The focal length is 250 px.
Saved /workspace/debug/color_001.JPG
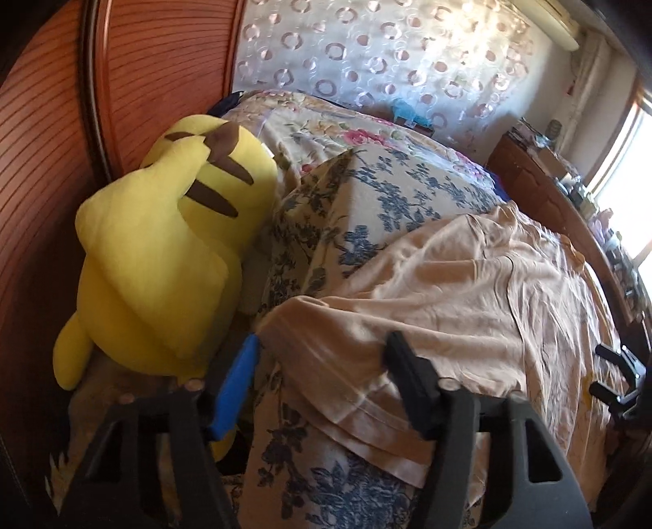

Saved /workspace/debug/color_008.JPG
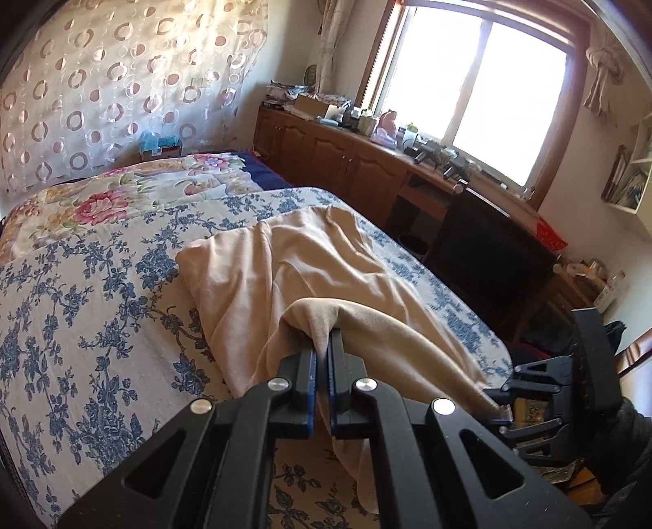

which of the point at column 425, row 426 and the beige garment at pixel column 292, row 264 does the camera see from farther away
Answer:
beige garment at pixel column 292, row 264
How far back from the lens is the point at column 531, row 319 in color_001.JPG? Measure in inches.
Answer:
6.7
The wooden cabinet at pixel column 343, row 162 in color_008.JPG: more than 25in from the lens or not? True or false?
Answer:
true
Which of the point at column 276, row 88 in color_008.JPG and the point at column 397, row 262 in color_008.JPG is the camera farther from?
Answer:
point at column 276, row 88 in color_008.JPG
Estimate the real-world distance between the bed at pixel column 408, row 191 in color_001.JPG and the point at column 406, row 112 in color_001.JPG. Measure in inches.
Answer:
71.0
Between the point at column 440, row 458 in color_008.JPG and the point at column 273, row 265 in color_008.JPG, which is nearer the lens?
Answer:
point at column 440, row 458 in color_008.JPG
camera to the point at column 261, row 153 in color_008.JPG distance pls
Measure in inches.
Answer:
79.9
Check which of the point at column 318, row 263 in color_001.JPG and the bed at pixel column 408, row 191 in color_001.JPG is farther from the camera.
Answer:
bed at pixel column 408, row 191 in color_001.JPG
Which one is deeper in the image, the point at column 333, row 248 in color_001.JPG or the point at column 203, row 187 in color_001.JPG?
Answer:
point at column 203, row 187 in color_001.JPG
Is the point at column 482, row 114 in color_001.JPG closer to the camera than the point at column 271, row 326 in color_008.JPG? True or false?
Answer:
false
